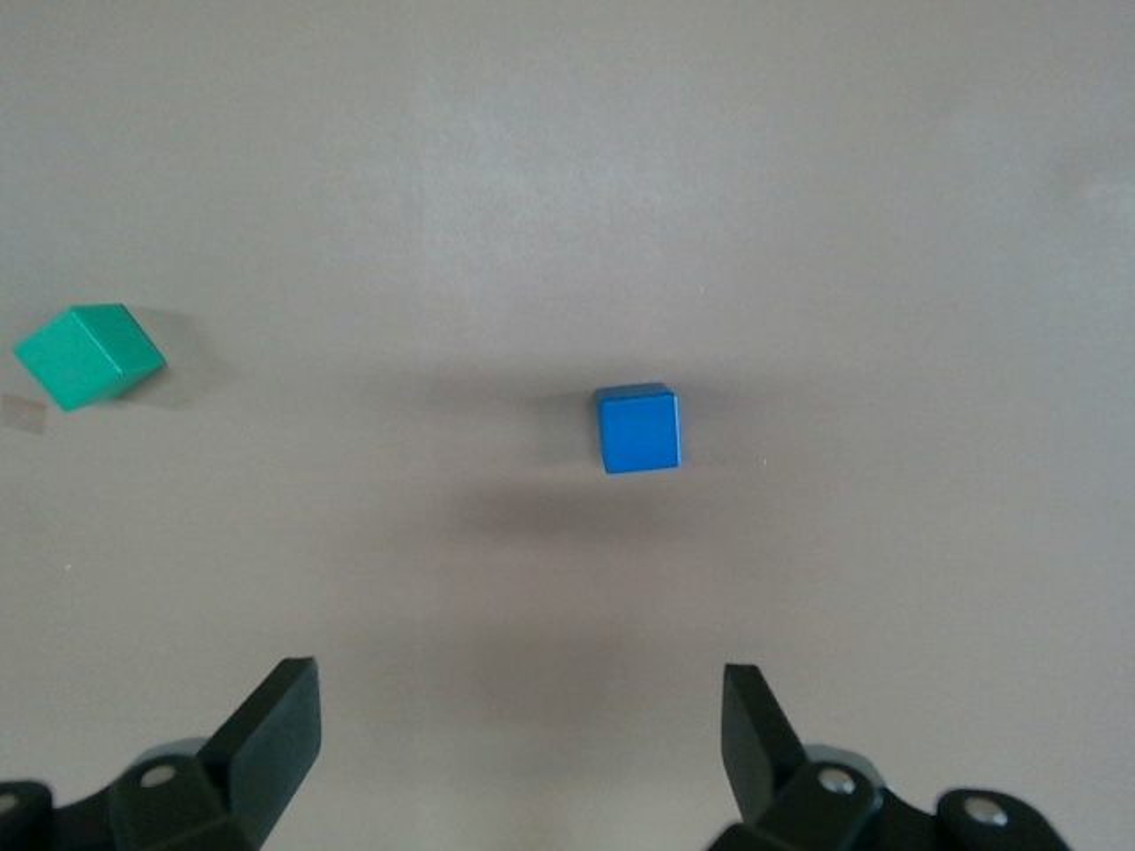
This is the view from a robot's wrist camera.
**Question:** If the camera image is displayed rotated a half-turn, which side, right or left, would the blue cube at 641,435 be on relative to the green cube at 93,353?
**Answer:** Left

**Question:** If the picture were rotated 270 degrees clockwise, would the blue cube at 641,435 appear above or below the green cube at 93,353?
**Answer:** Above

